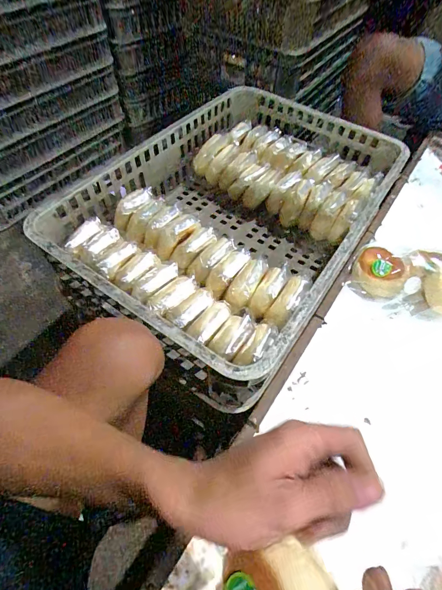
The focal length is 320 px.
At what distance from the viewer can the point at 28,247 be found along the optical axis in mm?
446

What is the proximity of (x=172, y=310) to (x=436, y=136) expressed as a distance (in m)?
0.898

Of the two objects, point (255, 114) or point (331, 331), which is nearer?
point (331, 331)

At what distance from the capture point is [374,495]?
0.179 m

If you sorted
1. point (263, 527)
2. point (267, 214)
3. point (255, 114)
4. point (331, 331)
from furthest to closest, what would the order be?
point (255, 114), point (267, 214), point (331, 331), point (263, 527)

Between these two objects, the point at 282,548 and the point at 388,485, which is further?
the point at 388,485

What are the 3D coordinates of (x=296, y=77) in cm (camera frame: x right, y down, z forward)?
(23.9, -68.8, 100.5)

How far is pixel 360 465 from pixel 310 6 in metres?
1.117

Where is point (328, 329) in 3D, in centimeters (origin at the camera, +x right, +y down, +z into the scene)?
(18.3, 5.9, 54.0)

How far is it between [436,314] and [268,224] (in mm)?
345

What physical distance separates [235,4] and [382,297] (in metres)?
0.682

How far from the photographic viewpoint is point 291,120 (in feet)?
2.447

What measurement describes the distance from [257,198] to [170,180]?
198 mm

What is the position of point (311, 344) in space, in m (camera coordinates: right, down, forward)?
(0.148, 0.081, 0.520)

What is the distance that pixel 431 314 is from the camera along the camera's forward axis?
0.537 m

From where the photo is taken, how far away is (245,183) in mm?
668

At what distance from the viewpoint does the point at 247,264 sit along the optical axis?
1.654 feet

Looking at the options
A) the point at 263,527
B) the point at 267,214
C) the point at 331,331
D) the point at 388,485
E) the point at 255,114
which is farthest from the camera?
the point at 255,114

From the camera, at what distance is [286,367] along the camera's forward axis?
48.0 cm

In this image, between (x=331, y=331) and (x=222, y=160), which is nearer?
(x=331, y=331)

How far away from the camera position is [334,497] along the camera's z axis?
18.2cm

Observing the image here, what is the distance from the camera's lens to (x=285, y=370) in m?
0.483

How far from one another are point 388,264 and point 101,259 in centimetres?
48.5
